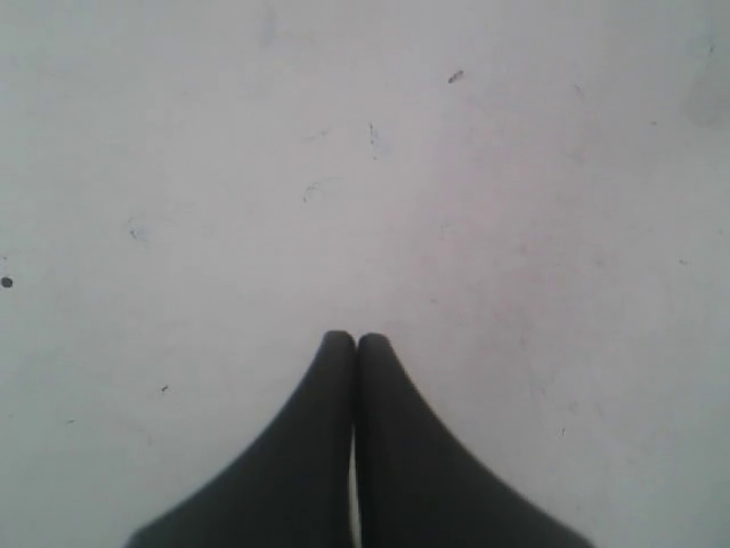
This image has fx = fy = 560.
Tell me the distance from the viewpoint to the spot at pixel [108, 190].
Depth: 234 millimeters.
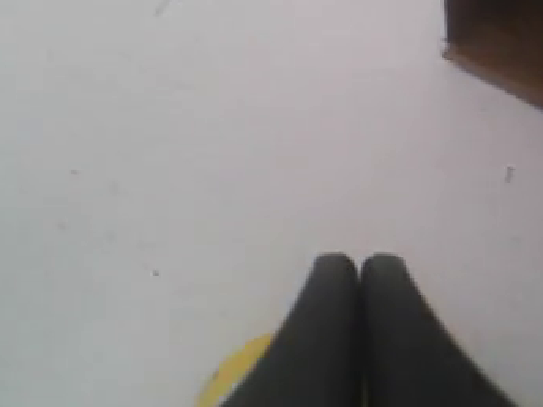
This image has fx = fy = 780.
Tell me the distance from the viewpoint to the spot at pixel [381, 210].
Depth: 236 millimeters.
